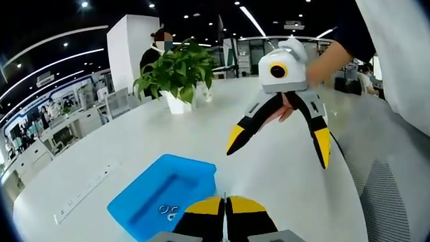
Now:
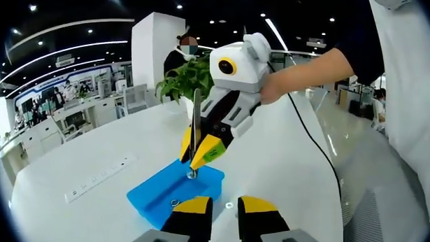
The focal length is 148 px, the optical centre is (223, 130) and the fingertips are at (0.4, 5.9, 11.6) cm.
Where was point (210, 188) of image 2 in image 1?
[201, 185]
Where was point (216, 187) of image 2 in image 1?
[208, 182]
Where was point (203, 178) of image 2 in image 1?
[192, 174]
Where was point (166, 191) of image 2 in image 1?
[152, 197]
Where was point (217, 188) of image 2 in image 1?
[209, 183]
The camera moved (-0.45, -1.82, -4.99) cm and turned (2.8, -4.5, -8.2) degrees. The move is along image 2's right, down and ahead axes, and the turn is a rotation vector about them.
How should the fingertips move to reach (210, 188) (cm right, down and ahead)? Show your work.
In image 1: (201, 185)
Lens distortion: small
Without the rotation = (201, 185) rotated by (-2.8, 4.5, 8.2) degrees = (204, 190)
Disparity in x = 204 - 210 = -6 px, too small to triangulate
Depth ≈ 24.9 cm
Right of the camera ≈ -2.5 cm
Down from the camera ≈ 10.3 cm
From the fingertips = (right, down, depth) - fingertips = (-2.5, 10.3, 24.9) - (0.4, 5.9, 11.6) = (-2.9, 4.4, 13.3) cm
If I closed now, would that point be between the fingertips? no
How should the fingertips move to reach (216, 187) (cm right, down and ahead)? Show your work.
In image 1: (208, 182)
Lens distortion: small
Without the rotation = (208, 182) rotated by (-2.8, 4.5, 8.2) degrees = (212, 188)
Disparity in x = 212 - 216 = -4 px, too small to triangulate
Depth ≈ 26.7 cm
Right of the camera ≈ -1.4 cm
Down from the camera ≈ 10.8 cm
From the fingertips = (right, down, depth) - fingertips = (-1.4, 10.8, 26.7) - (0.4, 5.9, 11.6) = (-1.8, 4.9, 15.1) cm
If I closed now, would that point be between the fingertips? no
